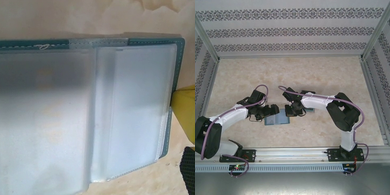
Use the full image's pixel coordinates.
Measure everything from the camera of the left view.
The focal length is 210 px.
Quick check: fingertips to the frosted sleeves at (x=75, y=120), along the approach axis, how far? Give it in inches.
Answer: 1.2
